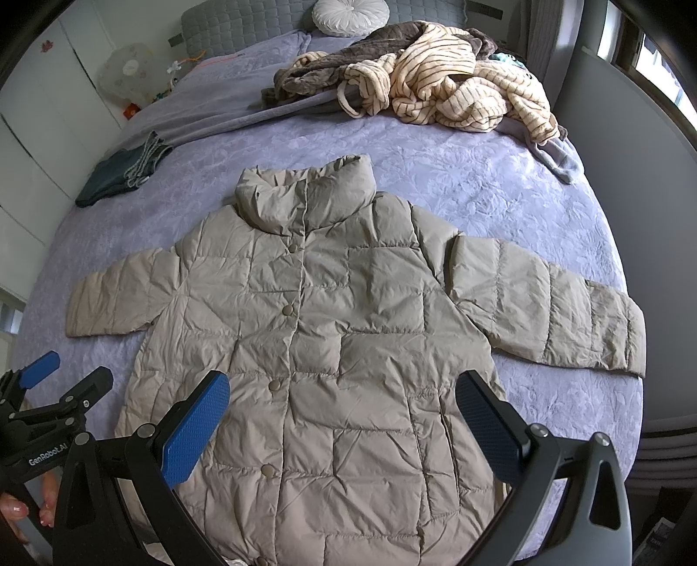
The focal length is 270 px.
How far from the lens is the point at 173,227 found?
44.5cm

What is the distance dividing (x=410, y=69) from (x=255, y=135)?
0.398 meters

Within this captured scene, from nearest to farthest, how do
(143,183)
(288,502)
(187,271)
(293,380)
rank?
(288,502)
(293,380)
(187,271)
(143,183)

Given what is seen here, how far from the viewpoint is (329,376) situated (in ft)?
0.920

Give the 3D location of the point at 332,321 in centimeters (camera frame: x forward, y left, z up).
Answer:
(31.7, 1.1, -3.2)

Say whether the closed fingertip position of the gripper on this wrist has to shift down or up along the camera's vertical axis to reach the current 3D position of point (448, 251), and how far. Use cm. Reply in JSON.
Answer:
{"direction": "up", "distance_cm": 9.2}

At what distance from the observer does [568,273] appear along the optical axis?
12.23 inches

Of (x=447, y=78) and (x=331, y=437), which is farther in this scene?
(x=447, y=78)

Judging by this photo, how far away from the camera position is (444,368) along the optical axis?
26.5cm

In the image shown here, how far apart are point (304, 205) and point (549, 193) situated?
477 millimetres

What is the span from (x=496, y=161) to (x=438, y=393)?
46.8cm

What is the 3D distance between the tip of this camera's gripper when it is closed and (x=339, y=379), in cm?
15.8

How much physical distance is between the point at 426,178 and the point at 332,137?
0.234 meters

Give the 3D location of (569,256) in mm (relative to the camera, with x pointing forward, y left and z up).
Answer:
(332, -389, 64)

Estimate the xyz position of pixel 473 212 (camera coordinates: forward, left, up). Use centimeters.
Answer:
(38.8, -21.6, 13.4)

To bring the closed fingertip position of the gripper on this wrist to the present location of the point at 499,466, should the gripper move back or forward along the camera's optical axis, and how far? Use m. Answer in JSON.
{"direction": "back", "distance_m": 0.066}

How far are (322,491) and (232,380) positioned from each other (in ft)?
0.528

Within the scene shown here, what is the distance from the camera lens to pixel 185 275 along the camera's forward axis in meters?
0.372

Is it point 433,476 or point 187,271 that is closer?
point 433,476

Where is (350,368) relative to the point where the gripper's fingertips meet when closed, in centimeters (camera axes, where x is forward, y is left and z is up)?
(15.2, -0.9, -4.3)

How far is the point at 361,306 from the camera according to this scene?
0.322 metres

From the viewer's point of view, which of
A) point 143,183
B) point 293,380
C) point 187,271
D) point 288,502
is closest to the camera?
point 288,502

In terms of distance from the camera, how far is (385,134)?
509 mm

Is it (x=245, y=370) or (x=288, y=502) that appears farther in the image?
(x=245, y=370)

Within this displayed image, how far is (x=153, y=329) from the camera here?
34.8 centimetres

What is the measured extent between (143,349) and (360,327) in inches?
13.58

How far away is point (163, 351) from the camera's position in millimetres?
326
